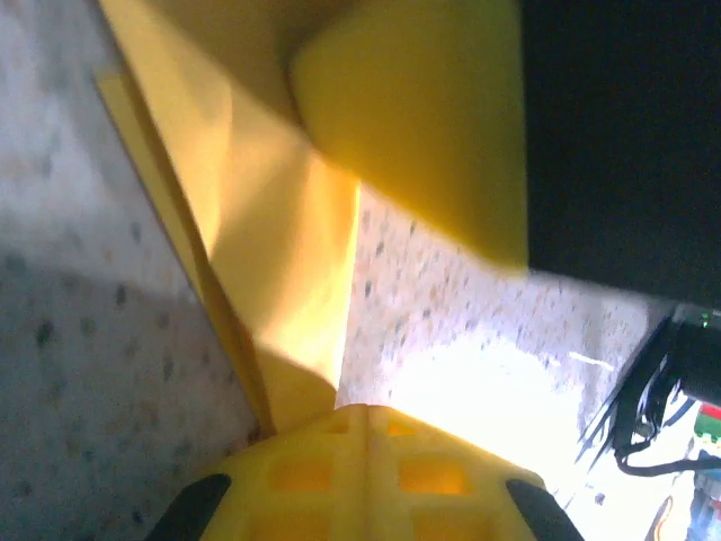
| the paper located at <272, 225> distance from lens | 6.8 centimeters |
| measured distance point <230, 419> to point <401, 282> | 4.4 centimeters |
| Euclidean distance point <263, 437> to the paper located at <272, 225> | 3.9 centimeters |
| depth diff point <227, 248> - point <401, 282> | -3.1 centimeters |
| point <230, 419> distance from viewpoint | 7.3 centimeters |
